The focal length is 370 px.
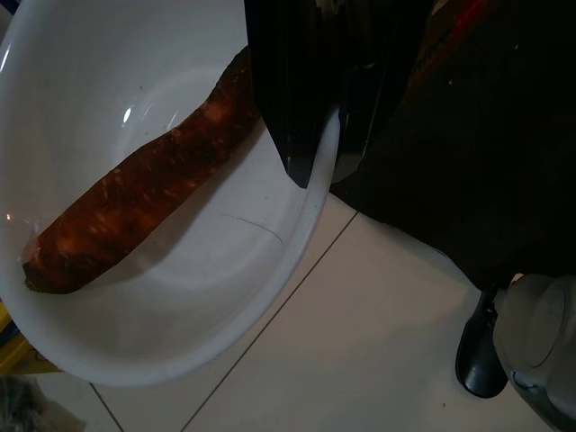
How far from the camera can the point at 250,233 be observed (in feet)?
0.42

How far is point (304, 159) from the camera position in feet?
0.26

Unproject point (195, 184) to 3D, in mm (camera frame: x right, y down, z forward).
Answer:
(-33, -10, 130)

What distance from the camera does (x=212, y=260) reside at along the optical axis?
0.437 feet

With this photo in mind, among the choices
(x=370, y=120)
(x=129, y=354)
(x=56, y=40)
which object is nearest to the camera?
(x=370, y=120)

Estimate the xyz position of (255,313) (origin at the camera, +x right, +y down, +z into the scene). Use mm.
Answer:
(-8, 23, 83)

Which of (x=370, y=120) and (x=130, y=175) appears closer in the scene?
(x=370, y=120)

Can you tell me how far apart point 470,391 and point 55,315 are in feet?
1.61

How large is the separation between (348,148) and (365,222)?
18.69 inches

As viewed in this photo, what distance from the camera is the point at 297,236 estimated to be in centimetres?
7.7

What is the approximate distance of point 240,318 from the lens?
0.262 ft

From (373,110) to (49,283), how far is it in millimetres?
121

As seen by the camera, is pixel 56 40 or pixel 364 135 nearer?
pixel 364 135

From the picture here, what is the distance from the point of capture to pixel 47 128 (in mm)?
153

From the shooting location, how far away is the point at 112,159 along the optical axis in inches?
6.49

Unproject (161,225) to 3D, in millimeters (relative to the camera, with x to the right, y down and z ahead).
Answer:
(-51, 6, 147)

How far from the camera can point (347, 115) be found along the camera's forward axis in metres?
0.07

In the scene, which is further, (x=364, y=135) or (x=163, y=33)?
(x=163, y=33)

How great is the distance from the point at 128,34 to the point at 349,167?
0.407ft

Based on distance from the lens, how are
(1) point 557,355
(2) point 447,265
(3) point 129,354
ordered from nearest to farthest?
(3) point 129,354 < (1) point 557,355 < (2) point 447,265

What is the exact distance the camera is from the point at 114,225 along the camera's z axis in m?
0.12

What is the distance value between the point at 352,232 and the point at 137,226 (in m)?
0.44

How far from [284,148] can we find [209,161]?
0.06 meters
